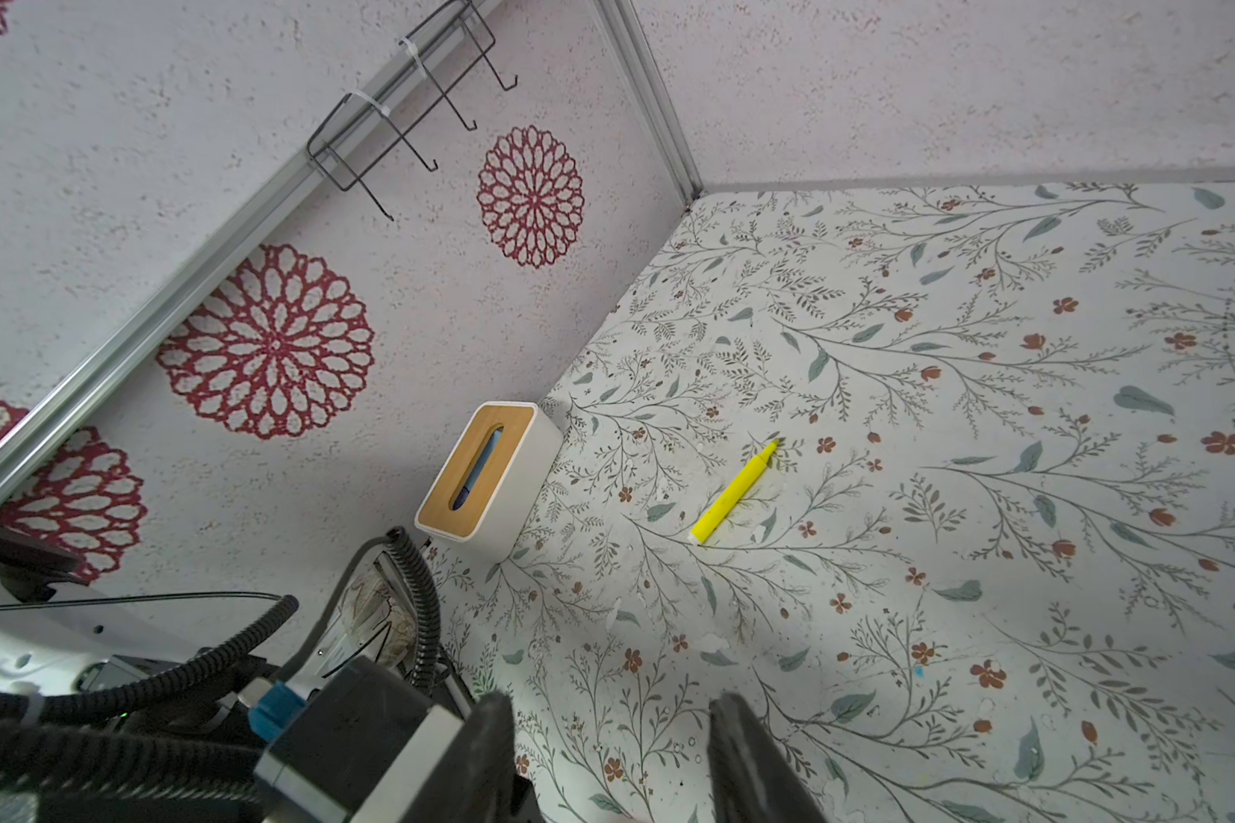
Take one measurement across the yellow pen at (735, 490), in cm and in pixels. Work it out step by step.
Actual size: about 12.0 cm
Edge pixels: (694, 539), (779, 439)
Apparent size = sqrt((779 - 694)^2 + (539 - 439)^2) = 131 px
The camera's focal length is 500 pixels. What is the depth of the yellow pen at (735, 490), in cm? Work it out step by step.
Distance = focal length * actual size / apparent size = 500 * 12.0 / 131 = 45.8 cm
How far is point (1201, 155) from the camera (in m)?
0.426
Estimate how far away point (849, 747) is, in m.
0.329
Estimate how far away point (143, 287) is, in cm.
48.7
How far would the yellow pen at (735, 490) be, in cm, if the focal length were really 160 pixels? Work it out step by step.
Distance = focal length * actual size / apparent size = 160 * 12.0 / 131 = 14.7 cm
